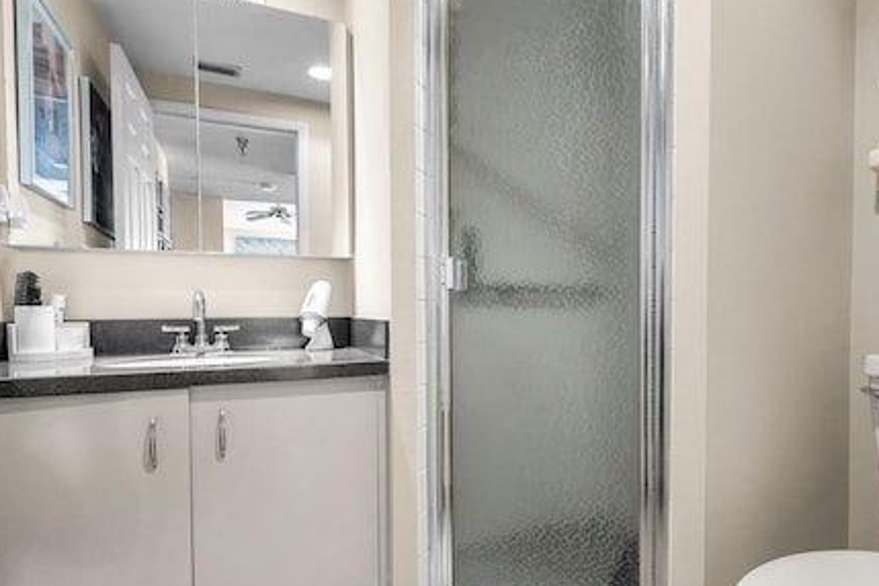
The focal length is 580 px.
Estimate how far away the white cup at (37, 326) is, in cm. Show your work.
Endpoints: (35, 305), (35, 354)
Actual size ≈ 13.1 cm
Apparent size = 354 - 305 = 49 px
Depth = focal length × actual size / apparent size = 580 × 13.1 / 49 = 155.1 cm
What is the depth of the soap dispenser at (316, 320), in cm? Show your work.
Endpoints: (314, 281), (317, 351)
Actual size ≈ 23.6 cm
Apparent size = √((317 - 314)² + (351 - 281)²) = 70 px
Depth = focal length × actual size / apparent size = 580 × 23.6 / 70 = 195.5 cm
